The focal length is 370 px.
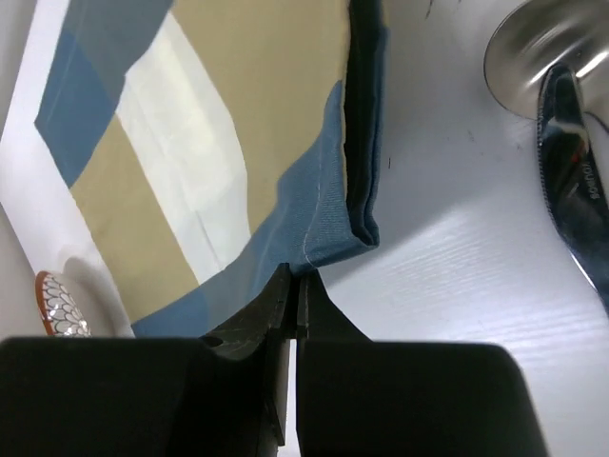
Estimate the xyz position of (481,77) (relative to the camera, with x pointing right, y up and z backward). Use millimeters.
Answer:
(79, 70, -174)

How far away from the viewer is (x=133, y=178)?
1.243 feet

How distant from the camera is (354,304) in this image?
256mm

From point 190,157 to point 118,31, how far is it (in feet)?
0.437

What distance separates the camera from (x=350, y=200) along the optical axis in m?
0.137

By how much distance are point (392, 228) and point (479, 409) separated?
19.6 cm

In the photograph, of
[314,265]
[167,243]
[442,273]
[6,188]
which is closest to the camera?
[314,265]

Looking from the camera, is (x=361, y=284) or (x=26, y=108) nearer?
(x=361, y=284)

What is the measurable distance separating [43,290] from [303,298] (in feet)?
2.101

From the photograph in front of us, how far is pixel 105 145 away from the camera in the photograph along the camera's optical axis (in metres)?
0.397

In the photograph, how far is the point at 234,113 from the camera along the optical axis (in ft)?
0.871

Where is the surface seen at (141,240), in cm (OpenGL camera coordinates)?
(-18.6, -1.6, -40.3)

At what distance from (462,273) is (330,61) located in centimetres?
13.5

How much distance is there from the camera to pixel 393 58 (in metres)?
0.194

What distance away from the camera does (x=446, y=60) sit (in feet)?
0.590

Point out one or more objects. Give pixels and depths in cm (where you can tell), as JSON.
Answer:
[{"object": "spoon bowl", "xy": [541, 52], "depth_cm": 15.2}, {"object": "knife blade", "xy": [571, 182], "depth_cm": 16.4}, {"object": "placemat", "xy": [313, 228]}]

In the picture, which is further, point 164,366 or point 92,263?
point 92,263

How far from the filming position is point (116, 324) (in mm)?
518
